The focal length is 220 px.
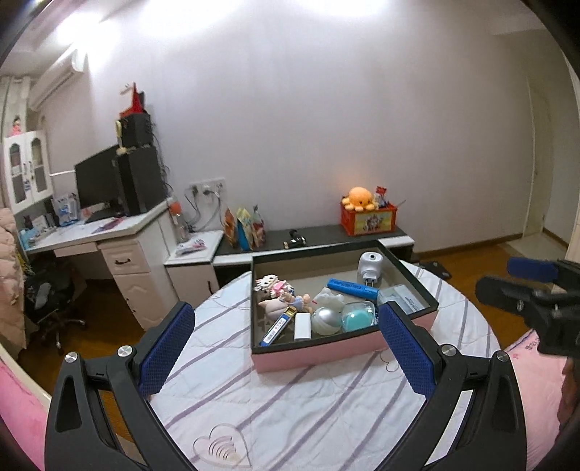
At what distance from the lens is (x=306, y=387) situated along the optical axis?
0.798 feet

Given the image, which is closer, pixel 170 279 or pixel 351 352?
pixel 351 352

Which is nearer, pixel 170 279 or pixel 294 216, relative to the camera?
pixel 170 279

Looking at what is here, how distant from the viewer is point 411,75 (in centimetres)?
108.3

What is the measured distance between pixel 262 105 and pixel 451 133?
1458mm

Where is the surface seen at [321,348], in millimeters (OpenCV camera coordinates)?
(48, 142, 262)

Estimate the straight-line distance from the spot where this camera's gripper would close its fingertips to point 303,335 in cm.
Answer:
18.0

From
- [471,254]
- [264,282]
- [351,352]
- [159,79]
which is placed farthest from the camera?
[471,254]

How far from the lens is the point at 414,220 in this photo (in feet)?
5.057

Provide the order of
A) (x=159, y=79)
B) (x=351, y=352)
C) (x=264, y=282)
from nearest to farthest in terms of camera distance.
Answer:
(x=351, y=352)
(x=264, y=282)
(x=159, y=79)

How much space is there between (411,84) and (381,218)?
103.4 centimetres

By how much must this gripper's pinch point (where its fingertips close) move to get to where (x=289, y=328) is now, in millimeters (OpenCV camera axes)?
(8, 110, 210)

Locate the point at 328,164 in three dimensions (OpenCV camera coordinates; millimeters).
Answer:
(279, -473, 1356)

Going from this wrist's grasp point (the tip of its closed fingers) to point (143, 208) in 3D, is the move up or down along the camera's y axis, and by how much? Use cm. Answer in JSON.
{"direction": "up", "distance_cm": 20.2}

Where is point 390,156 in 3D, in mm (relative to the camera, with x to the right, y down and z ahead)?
(727, -564, 1342)

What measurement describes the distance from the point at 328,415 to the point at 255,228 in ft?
3.705

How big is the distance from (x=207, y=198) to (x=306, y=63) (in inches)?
42.99

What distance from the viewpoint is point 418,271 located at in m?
0.436

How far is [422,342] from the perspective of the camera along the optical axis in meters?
0.069

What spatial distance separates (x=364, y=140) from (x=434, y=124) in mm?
644

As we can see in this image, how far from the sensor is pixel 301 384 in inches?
9.82

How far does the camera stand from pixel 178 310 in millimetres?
93

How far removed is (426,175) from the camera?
1.399 meters

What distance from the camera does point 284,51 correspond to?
1032 millimetres

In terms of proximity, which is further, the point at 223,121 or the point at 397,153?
the point at 397,153

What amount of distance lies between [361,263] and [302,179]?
3.455 feet

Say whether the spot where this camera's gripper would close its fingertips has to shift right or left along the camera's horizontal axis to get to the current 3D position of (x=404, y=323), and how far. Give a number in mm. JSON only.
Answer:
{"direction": "right", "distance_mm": 53}
